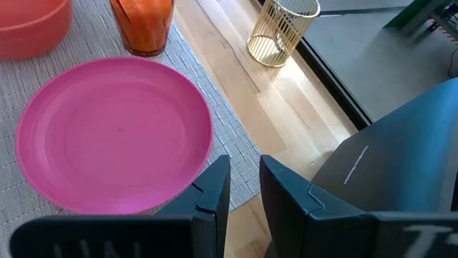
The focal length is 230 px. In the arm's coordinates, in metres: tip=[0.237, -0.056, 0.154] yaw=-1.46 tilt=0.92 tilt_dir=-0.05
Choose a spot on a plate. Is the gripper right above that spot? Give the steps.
Plate: at (115, 132)
Going straight down, the gripper lands at: (205, 224)
Gap right in the picture ≈ -0.110 m
Gap up in the picture ≈ 0.094 m
Picture right, in the arm's axes = (cos(yaw), sin(yaw)) = (cos(-1.46), sin(-1.46)) = (0.111, -0.994)
Picture up, in the arm's axes = (-sin(yaw), cos(yaw)) = (0.994, 0.111)
Move = gap right * picture right + gap up * picture up = -0.110 * (0.111, -0.994) + 0.094 * (0.994, 0.111) = (0.081, 0.120) m
New position = tip + move = (0.237, -0.056) + (0.081, 0.120) = (0.318, 0.064) m
Length of the move = sqrt(0.081^2 + 0.120^2) = 0.145 m
Lined up (within 0.02 m)? 0.145 >= 0.02, so no
